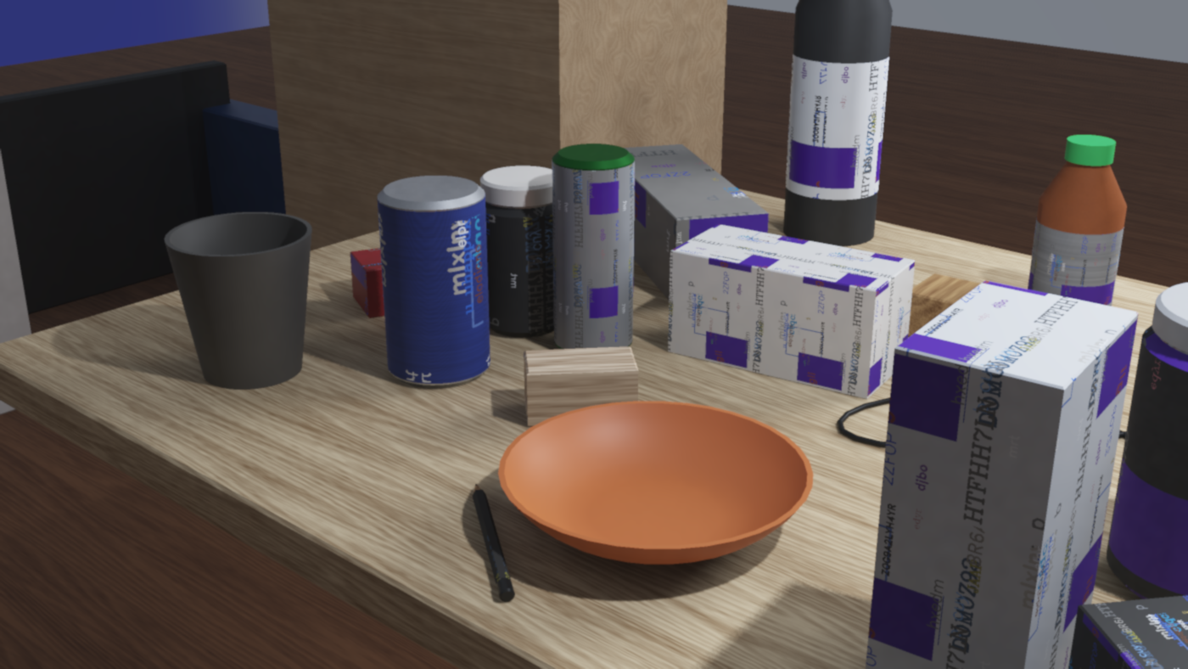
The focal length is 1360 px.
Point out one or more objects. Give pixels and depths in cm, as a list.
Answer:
- can (593, 245): 86.9 cm
- block (577, 379): 79.8 cm

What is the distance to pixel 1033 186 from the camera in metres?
3.462

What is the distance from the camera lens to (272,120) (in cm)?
270.6

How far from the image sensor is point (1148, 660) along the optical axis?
474 millimetres

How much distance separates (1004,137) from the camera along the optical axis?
392.6 cm

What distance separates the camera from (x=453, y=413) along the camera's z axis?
0.826 metres

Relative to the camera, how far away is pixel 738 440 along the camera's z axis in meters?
0.744

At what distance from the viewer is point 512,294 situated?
3.014 ft

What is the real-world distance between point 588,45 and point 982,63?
3600 mm

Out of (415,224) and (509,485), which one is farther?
(415,224)

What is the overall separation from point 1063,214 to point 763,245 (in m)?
0.195

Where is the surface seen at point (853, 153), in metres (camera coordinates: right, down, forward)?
(0.207, -0.145, 1.089)

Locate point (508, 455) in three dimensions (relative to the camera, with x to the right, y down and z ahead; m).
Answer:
(-0.044, 0.063, 0.706)

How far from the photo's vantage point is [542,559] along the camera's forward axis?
2.201ft

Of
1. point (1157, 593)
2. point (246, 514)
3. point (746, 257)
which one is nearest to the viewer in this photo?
point (1157, 593)

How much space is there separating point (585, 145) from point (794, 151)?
0.918ft

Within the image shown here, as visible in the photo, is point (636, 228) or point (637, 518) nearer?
point (637, 518)

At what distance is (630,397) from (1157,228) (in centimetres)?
267.2
